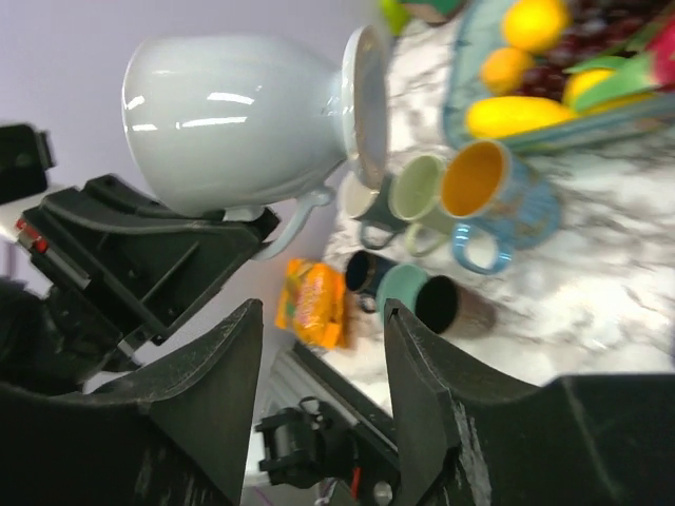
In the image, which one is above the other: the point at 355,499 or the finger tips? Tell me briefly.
In the image, the finger tips are above the point at 355,499.
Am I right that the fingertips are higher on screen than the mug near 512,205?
No.
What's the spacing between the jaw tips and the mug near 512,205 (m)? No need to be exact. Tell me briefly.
About 0.31 m.
